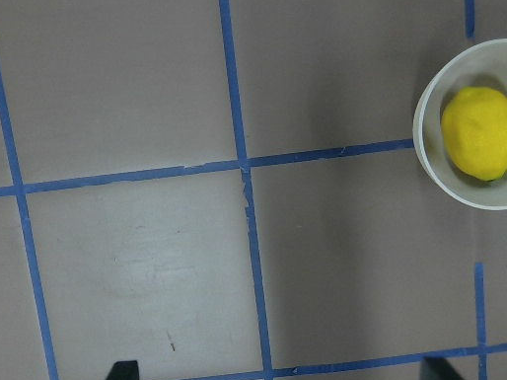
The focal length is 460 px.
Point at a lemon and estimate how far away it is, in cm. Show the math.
Position in the image: (480, 127)
Edges: (480, 87), (480, 179)
Span in pixels = 179 - 87 = 92 px
Actual span ~ 8.7 cm
Distance from the camera = focal length * actual span / span in pixels = 460 * 8.7 / 92 = 43.5 cm
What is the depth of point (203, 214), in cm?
48.9
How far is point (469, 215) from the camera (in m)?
0.491
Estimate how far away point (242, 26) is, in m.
0.461
